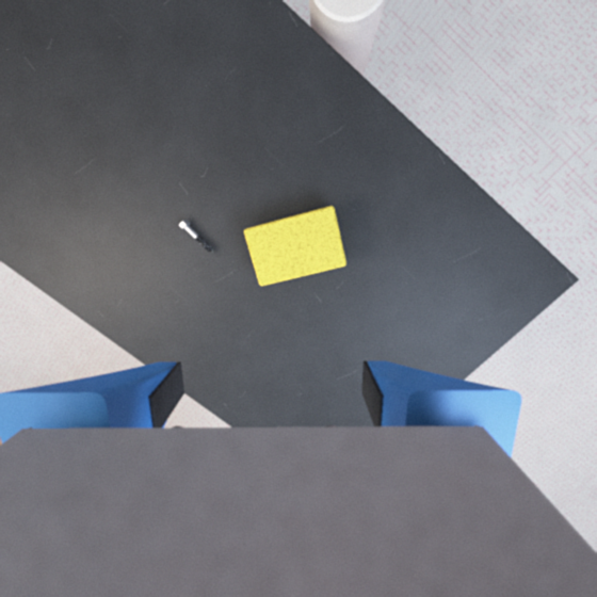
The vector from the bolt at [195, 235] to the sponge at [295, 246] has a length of fourteen centimetres.
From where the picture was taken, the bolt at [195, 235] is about forty-two centimetres away.
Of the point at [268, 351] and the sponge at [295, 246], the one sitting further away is the point at [268, 351].
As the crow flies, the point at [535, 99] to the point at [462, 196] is one hundred ten centimetres.
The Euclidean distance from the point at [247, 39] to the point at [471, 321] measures forty-five centimetres.
